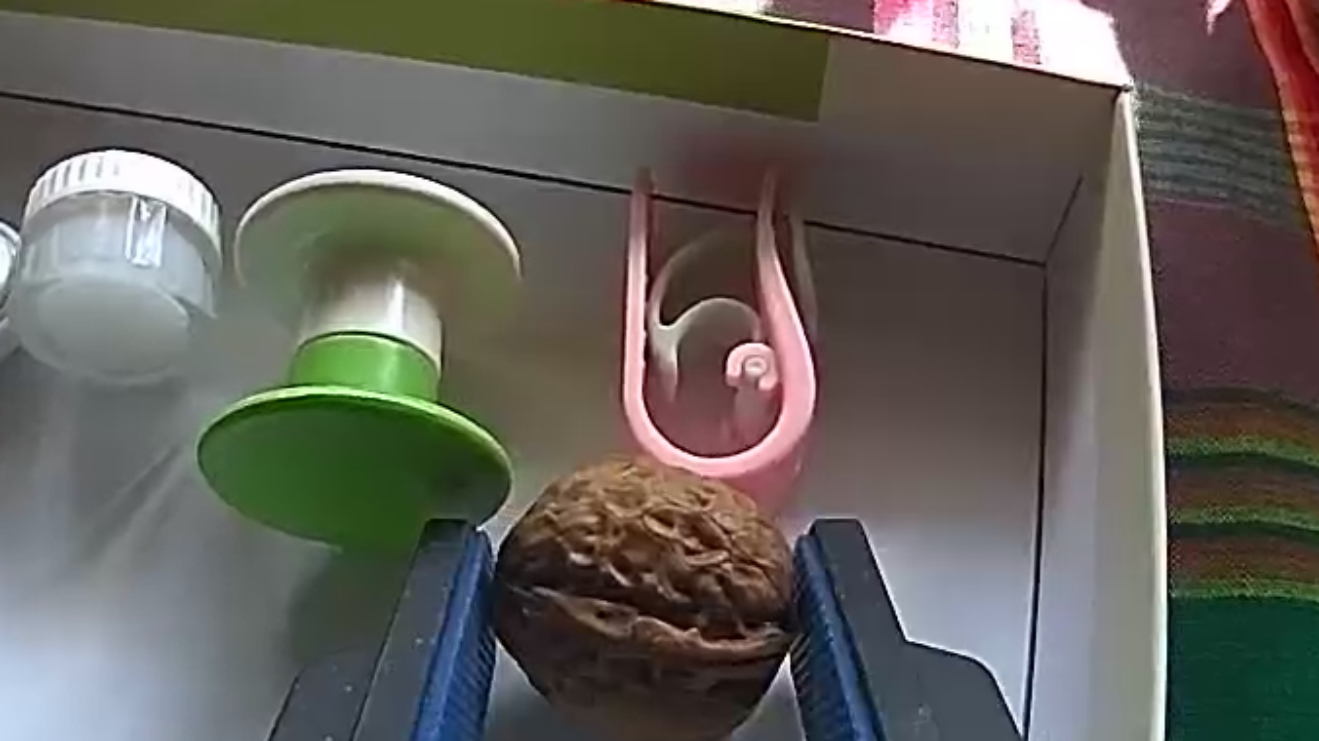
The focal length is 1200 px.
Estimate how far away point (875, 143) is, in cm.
15.0
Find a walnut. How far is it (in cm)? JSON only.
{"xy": [642, 582], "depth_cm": 10.8}
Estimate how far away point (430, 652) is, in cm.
9.6
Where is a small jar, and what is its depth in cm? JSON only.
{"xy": [123, 238], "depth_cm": 13.4}
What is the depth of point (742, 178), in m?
0.159
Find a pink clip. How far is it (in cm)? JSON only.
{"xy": [719, 389], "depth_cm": 13.4}
